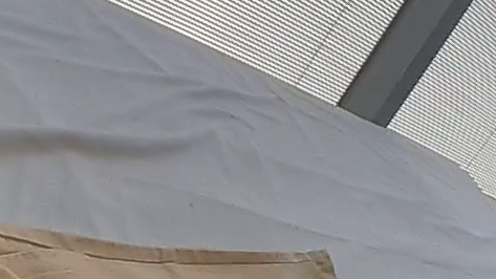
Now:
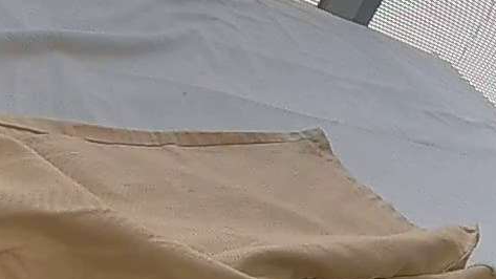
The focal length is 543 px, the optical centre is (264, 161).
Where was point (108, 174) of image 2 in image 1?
out of view
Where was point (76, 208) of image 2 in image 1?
out of view
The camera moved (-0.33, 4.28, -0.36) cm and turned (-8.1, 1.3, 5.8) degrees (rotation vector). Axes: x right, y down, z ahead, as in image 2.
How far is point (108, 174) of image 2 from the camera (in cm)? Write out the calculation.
Same point in image 1: out of view, so can't triangulate
Depth by eye ~ 35.7 cm
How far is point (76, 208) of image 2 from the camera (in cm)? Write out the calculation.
Same point in image 1: out of view, so can't triangulate
Depth by eye ~ 23.1 cm
